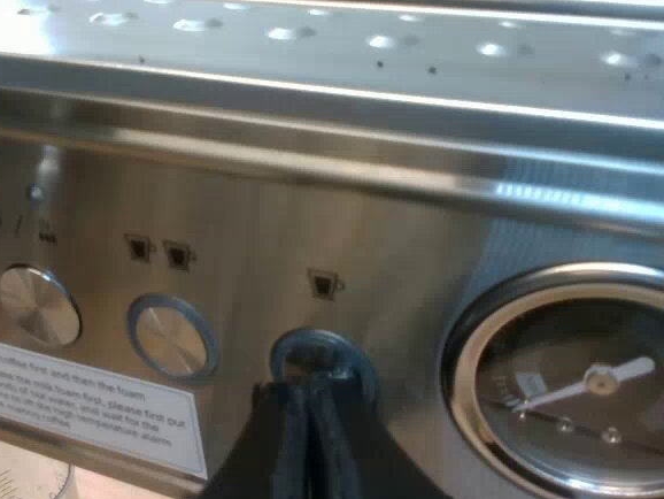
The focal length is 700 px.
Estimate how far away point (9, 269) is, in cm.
13.9
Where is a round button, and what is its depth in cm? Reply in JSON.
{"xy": [35, 299], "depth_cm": 14.1}
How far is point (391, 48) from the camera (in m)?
0.108
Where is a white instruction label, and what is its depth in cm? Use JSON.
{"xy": [144, 420], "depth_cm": 14.9}
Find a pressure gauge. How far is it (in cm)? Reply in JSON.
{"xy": [555, 362], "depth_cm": 10.8}
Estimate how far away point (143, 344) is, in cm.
13.6
